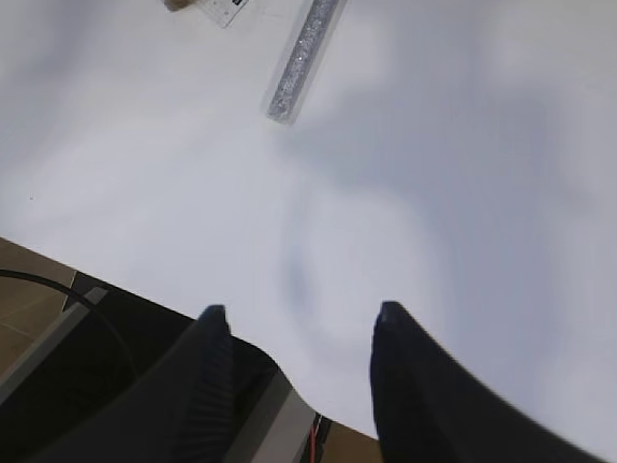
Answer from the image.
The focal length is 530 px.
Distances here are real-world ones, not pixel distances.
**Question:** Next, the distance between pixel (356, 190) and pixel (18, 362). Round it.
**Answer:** 63 centimetres

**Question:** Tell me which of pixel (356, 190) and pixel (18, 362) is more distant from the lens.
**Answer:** Pixel (18, 362)

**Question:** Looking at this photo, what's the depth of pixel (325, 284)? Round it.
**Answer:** 35 centimetres

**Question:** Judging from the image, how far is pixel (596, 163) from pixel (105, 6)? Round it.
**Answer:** 34 centimetres

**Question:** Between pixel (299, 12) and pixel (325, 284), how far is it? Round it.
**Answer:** 18 centimetres

